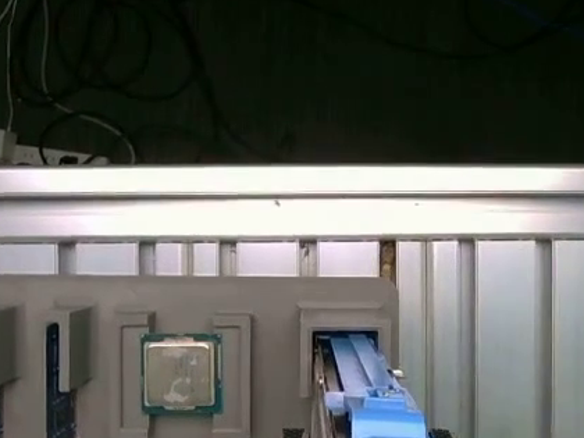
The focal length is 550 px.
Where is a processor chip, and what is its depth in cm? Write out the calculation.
Pixel: (181, 363)
Opposite edges: (181, 334), (181, 413)
Span in the image = 413 - 334 = 79 px
Actual span ~ 3.7 cm
Depth = focal length * actual span / span in the image = 550 * 3.7 / 79 = 25.8 cm
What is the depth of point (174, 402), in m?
0.253
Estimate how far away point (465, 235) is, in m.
0.278
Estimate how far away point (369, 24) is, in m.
1.106
